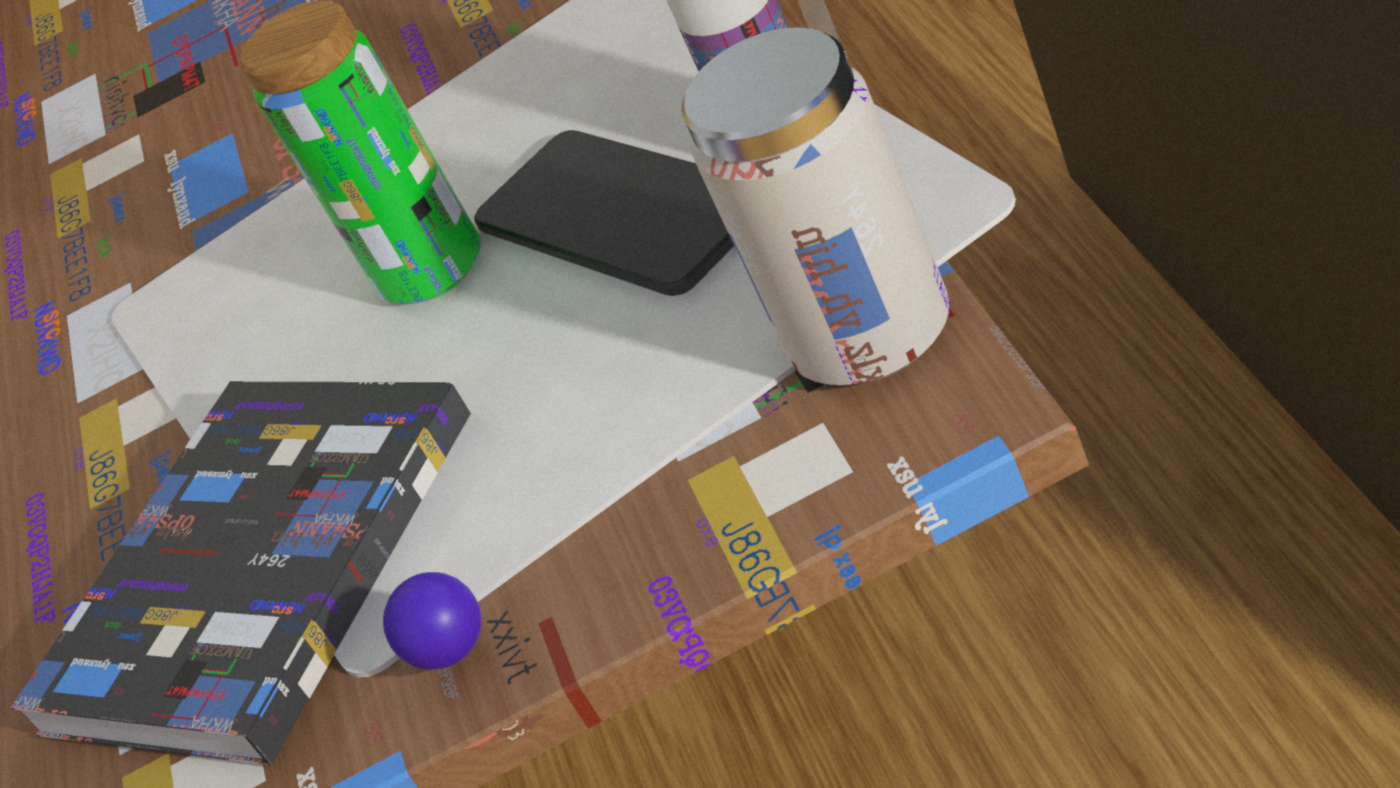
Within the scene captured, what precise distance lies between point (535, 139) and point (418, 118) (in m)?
0.096

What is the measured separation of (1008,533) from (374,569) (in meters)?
0.963

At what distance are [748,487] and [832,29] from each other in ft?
5.303

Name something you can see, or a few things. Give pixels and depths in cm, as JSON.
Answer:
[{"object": "ball", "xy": [432, 620], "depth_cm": 83.0}, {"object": "book", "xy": [245, 569], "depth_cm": 91.6}]

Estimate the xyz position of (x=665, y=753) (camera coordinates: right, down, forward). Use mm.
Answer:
(-29, 302, 1748)

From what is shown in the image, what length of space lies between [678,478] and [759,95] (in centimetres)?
17.5

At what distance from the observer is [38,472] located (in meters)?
1.074

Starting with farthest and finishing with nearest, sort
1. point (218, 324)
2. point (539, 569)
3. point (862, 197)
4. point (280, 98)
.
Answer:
point (218, 324) > point (280, 98) > point (539, 569) > point (862, 197)

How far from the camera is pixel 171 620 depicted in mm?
910

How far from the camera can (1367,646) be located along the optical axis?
1.569 m

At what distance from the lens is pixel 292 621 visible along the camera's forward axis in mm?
880

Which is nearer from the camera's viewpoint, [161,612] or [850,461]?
[850,461]

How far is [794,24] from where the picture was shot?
2483mm

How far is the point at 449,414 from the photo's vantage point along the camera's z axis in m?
0.957

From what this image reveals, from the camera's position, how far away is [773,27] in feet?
3.203

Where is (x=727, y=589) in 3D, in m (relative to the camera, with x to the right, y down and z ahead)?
(0.011, 0.078, 0.833)

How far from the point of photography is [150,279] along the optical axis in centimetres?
117.1

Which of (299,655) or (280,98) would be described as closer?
(299,655)
